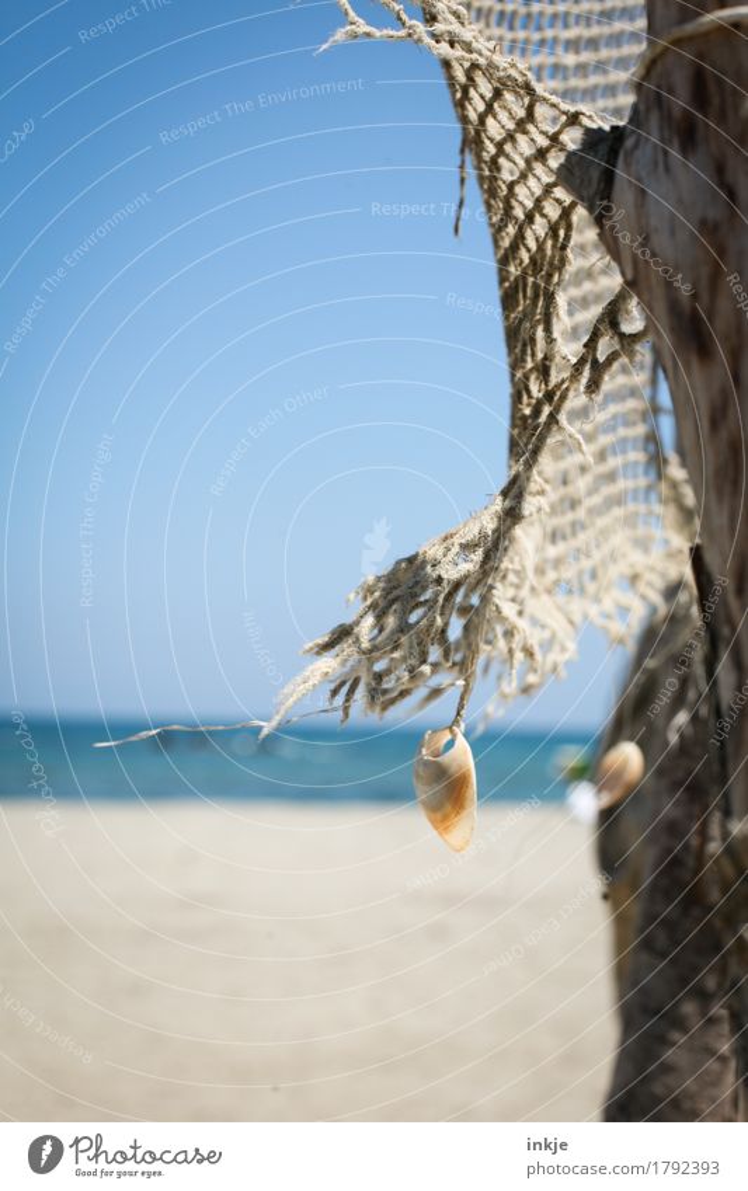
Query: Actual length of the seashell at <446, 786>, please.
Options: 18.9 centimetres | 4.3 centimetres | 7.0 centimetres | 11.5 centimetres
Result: 4.3 centimetres
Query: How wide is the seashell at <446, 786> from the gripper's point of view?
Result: 2.1 centimetres
